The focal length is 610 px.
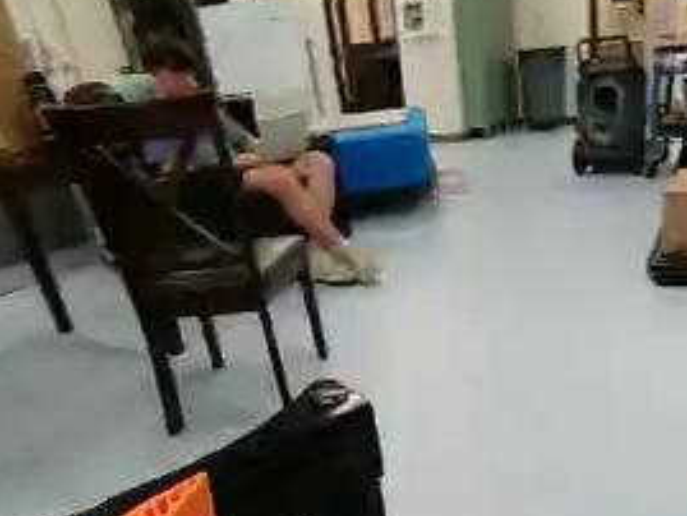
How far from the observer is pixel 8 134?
7.473 ft

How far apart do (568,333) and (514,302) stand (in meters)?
0.372

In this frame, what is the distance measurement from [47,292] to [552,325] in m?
2.104

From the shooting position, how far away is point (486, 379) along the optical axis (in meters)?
1.845

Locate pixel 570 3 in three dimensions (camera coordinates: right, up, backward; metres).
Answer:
(2.402, 2.650, -6.530)

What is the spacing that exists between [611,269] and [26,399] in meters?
2.327

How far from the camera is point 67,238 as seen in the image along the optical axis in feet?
13.005

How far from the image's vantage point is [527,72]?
265.97 inches

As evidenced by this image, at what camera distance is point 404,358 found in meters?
2.079

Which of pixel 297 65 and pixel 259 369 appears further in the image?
pixel 297 65

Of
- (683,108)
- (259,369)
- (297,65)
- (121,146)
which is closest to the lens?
(121,146)

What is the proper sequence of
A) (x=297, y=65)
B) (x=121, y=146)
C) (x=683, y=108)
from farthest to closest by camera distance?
(x=297, y=65)
(x=683, y=108)
(x=121, y=146)

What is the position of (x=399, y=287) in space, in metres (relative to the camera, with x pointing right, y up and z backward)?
(0.260, -0.140, -2.787)

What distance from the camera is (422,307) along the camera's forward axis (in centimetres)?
250.9

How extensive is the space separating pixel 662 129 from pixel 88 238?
3875mm

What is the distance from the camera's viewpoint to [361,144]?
410.4 centimetres

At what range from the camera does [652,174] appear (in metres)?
4.185

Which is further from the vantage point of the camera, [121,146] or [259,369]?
[259,369]

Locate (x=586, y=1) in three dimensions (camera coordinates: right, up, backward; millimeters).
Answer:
(2538, 2657, -6446)

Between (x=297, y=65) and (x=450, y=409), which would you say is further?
(x=297, y=65)

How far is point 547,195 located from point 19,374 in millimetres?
3106

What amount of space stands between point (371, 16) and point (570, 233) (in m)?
4.507

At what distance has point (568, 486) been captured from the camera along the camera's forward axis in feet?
4.259
